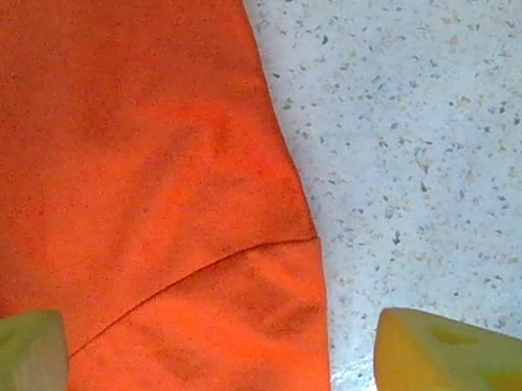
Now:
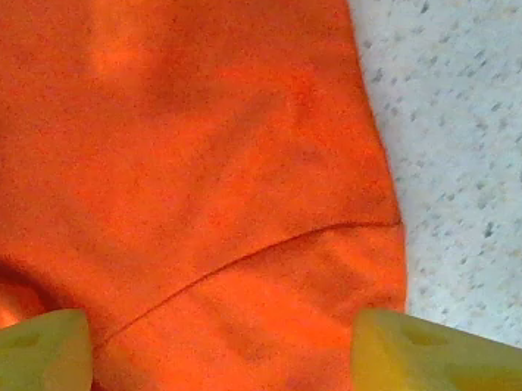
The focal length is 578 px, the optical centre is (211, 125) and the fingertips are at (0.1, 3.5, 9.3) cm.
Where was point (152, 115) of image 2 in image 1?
[79, 152]
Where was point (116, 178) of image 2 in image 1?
[48, 214]
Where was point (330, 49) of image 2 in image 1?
[242, 82]
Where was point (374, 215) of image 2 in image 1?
[292, 233]
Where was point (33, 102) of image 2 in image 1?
out of view
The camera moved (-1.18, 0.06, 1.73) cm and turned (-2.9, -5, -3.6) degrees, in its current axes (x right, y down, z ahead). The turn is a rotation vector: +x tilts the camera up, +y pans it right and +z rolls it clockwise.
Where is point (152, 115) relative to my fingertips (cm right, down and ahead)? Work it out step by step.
Same point in image 1: (79, 152)
Lens distortion: small
Corrected for the turn = (79, 152) rotated by (2.9, 5, 3.6) degrees = (131, 116)
Disparity in x = 131 - 152 = -21 px
Pixels from centre = 131 - 211 = -80 px
Depth = (focal length * move right - pixels from centre * move ahead) / disparity = (578 * (-1.18) - (-80) * 1.73) / (-21) = (-682.04 - (-138.4)) / (-21) = -543.64 / (-21) = 25.9 cm
Right of the camera = (x - centre x) * depth / focal length = (152 - 211) * 25.9 / 578 = -2.6 cm
Down from the camera = (y - centre y) * depth / focal length = (115 - 125) * 25.9 / 578 = -0.4 cm
Offset = (right, down, depth) - fingertips = (-2.6, -0.4, 25.9) - (0.1, 3.5, 9.3) = (-2.7, -3.9, 16.6) cm
Would closing now pinch that exact spot? no
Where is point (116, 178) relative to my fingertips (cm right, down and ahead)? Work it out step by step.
Same point in image 1: (48, 214)
Lens distortion: small, but the point shifts too little to triangulate reliably
Depth ≈ 26.2 cm
Right of the camera = (x - centre x) * depth / focal length = (116 - 211) * 26.2 / 578 = -4.3 cm
Down from the camera = (y - centre y) * depth / focal length = (178 - 125) * 26.2 / 578 = 2.4 cm
Offset = (right, down, depth) - fingertips = (-4.3, 2.4, 26.2) - (0.1, 3.5, 9.3) = (-4.4, -1.1, 16.9) cm
Would closing now pinch that exact spot? no
